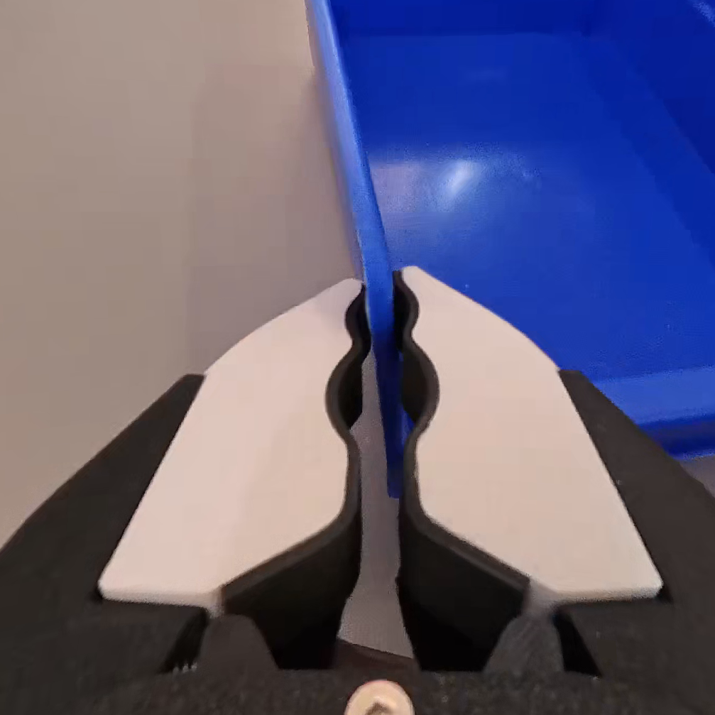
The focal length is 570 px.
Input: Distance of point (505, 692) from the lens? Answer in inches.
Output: ~2.1 inches
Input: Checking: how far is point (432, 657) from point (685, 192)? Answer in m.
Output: ~0.232 metres
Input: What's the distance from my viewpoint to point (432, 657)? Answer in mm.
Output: ~183 millimetres
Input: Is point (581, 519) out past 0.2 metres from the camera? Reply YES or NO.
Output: NO
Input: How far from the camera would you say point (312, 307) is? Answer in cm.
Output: ~11.1 centimetres
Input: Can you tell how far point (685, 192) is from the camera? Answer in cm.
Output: ~26.1 centimetres
